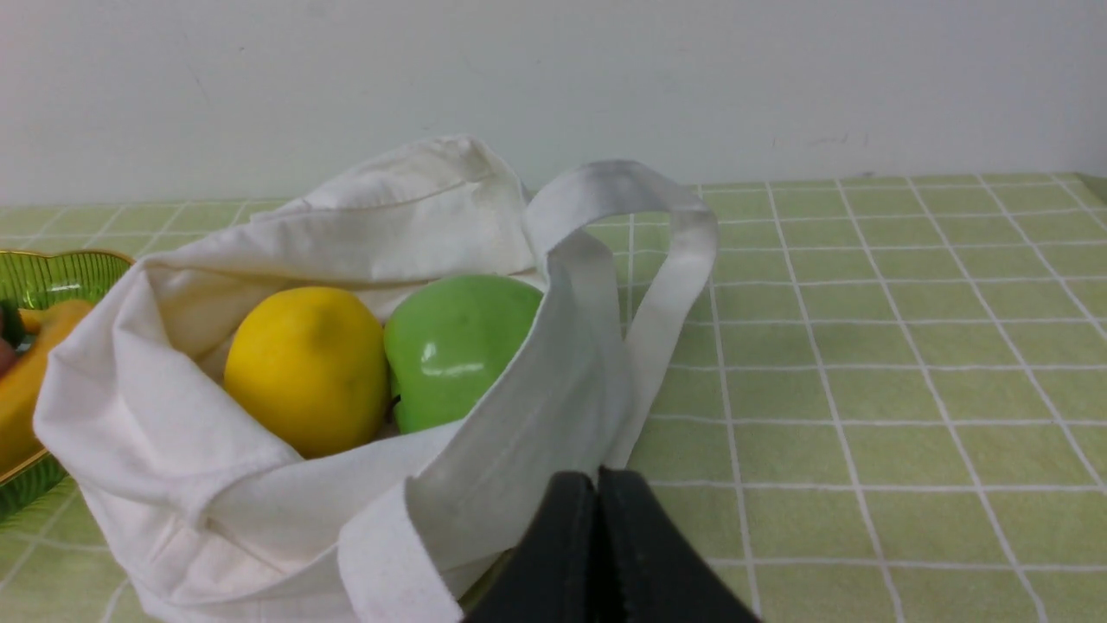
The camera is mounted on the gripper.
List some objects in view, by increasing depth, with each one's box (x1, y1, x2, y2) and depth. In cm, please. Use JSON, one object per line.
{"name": "white cloth bag", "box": [35, 137, 717, 621], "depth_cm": 24.5}
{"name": "green fruit", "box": [384, 275, 542, 434], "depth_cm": 28.2}
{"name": "yellow fruit", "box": [224, 286, 390, 459], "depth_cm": 29.7}
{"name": "yellow fruit", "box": [0, 299, 93, 480], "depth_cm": 36.2}
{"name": "green fruit", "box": [0, 299, 26, 348], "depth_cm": 39.6}
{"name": "green basket", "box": [0, 250, 134, 522], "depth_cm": 46.8}

